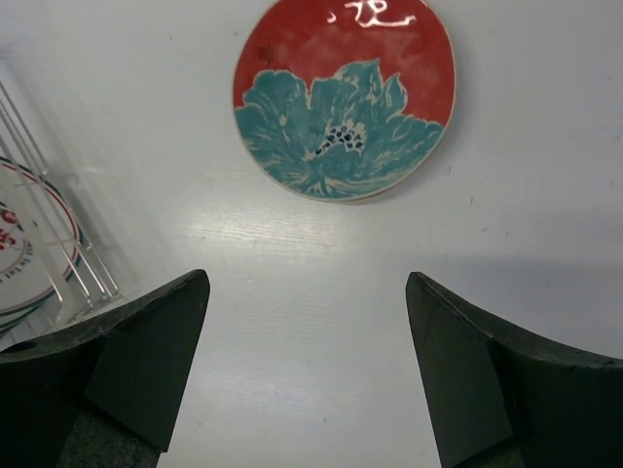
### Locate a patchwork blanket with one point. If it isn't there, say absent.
absent

